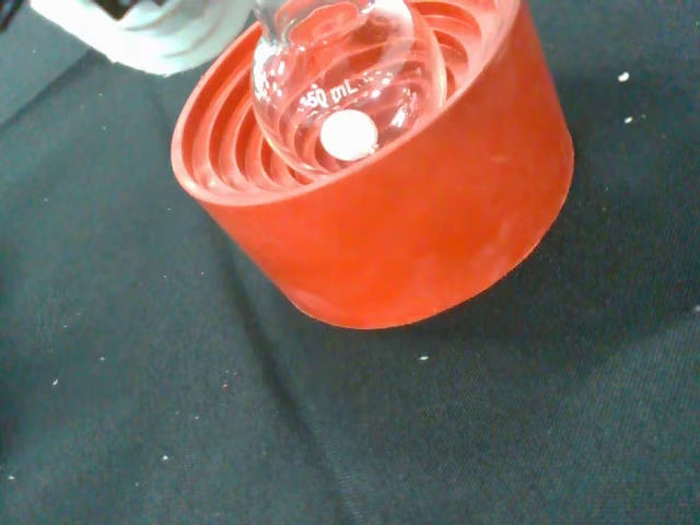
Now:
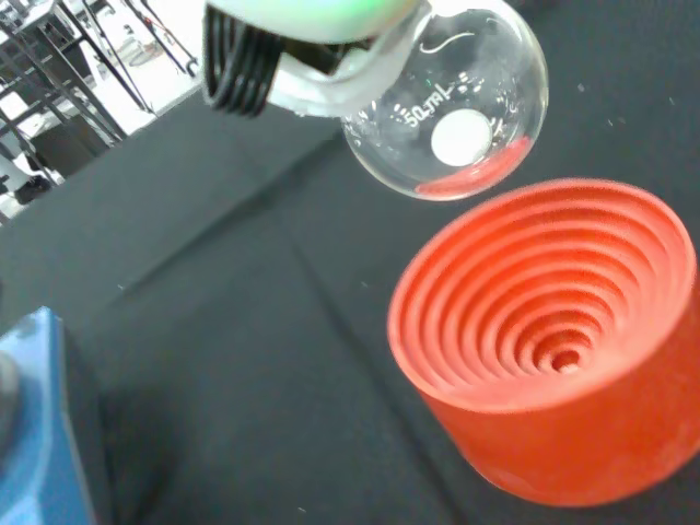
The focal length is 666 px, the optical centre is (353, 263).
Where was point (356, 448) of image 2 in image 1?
[169, 289]
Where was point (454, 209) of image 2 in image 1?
hidden
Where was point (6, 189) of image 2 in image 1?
out of view
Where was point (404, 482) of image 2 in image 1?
[212, 320]
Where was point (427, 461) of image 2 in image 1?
[240, 294]
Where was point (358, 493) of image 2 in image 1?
[162, 335]
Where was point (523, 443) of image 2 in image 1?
[305, 245]
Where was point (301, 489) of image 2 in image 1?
[104, 336]
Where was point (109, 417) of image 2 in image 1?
out of view
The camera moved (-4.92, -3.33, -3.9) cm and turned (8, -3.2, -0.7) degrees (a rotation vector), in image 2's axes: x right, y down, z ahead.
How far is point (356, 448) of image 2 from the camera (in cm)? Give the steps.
In image 1: (169, 289)
Lens distortion: small
With the camera's turn undone = (169, 289) rotated by (-8, 3.2, 0.7) degrees = (205, 380)
Parallax in x = 205 − 356 = -151 px
Pixels from centre = 205 − 353 = -148 px
Depth = (focal length × move right − pixels from centre × move ahead) / parallax = (666 × (-4.92) − (-148) × (-3.9)) / (-151) = (-3276.72 − 577.2) / (-151) = -3853.92 / (-151) = 25.5 cm
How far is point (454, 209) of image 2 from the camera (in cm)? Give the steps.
In image 1: hidden, so can't triangulate
Depth ≈ 33.9 cm
